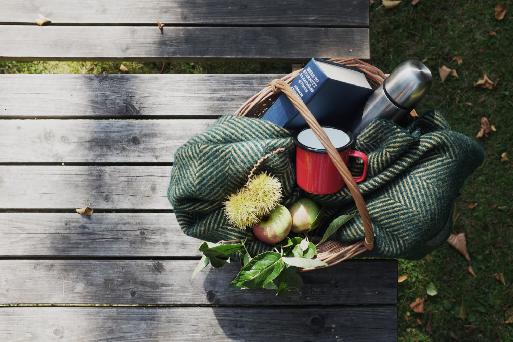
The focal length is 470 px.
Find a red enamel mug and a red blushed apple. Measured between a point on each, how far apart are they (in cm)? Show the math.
Red enamel mug: at (321, 162), depth ≈ 68.1 cm
Red blushed apple: at (274, 225), depth ≈ 70.1 cm
Offset across the image ≈ 11.6 cm
Depth offset = 70.1 - 68.1 = 2.0 cm
Straight-line distance = sqrt(offset across the image^2 + depth offset^2) = sqrt(11.6^2 + 2.0^2) = 11.8 cm
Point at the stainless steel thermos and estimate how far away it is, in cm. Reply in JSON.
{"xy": [397, 94], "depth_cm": 70.2}
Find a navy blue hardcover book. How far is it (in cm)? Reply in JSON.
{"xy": [324, 96], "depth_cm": 72.8}
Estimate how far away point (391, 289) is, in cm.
84.4
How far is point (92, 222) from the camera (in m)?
0.887
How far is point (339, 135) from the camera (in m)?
0.722
